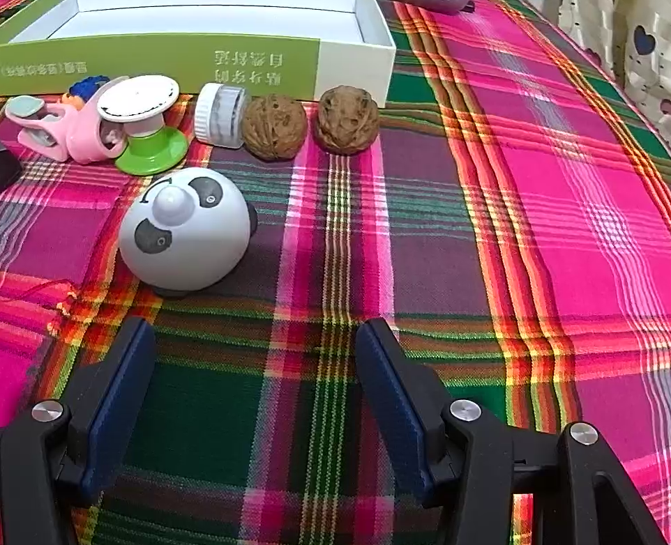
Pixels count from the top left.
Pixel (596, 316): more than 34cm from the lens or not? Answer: No
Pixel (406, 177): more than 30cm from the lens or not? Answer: No
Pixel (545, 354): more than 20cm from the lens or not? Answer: No
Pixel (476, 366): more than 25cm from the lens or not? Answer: No
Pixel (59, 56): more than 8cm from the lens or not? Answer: Yes
